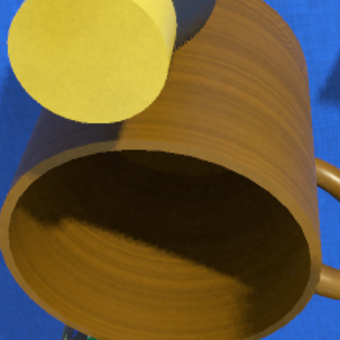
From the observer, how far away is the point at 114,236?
246 millimetres

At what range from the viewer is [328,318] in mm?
341

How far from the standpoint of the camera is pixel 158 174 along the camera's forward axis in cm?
27.7

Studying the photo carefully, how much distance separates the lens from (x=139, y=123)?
16.3 centimetres
